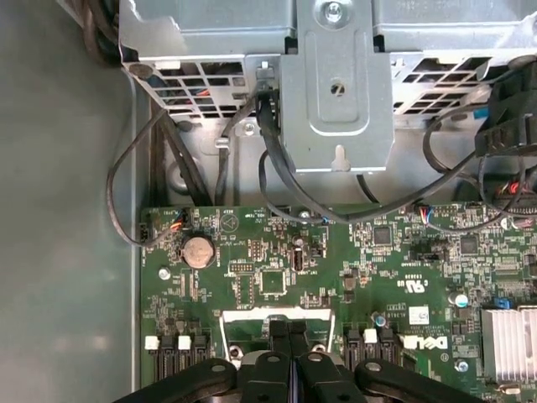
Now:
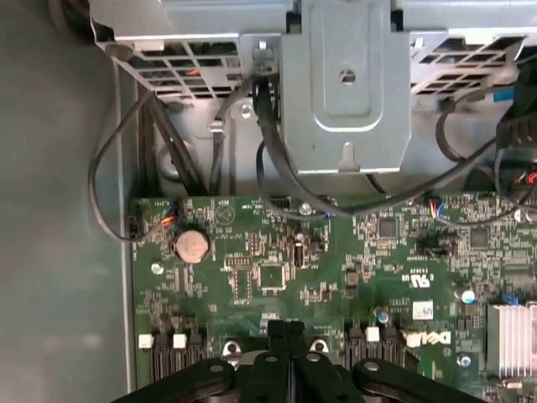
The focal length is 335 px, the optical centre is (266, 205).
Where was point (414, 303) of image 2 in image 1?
[410, 308]
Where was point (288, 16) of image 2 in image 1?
[286, 40]
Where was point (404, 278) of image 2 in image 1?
[399, 283]
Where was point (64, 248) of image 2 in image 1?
[82, 244]
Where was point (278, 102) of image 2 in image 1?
[278, 114]
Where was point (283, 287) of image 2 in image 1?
[284, 292]
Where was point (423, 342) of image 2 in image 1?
[420, 347]
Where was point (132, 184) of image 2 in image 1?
[144, 196]
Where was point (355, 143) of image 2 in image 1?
[346, 146]
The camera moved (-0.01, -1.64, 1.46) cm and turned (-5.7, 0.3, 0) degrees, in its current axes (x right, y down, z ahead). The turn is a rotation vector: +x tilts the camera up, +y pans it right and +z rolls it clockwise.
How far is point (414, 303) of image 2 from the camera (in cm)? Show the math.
In image 1: (410, 308)
Lens distortion: small
Without the rotation = (410, 308) rotated by (5.7, -0.3, 0) degrees = (404, 272)
Disparity in y = 272 - 303 = -31 px
Pixels from centre = 272 - 205 = 67 px
Depth = (focal length * move down - pixels from centre * move ahead) / disparity = (335 * (-1.64) - 67 * 1.46) / (-31) = (-549.4 - 97.82) / (-31) = -647.22 / (-31) = 20.9 cm
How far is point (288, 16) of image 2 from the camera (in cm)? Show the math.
In image 1: (286, 40)
Lens distortion: small
Without the rotation = (286, 40) rotated by (5.7, -0.3, 0) degrees = (285, -4)
Disparity in y = -4 - 16 = -20 px
Pixels from centre = -4 - 205 = -209 px
Depth = (focal length * move down - pixels from centre * move ahead) / disparity = (335 * (-1.64) - (-209) * 1.46) / (-20) = (-549.4 - (-305.14)) / (-20) = -244.26 / (-20) = 12.2 cm
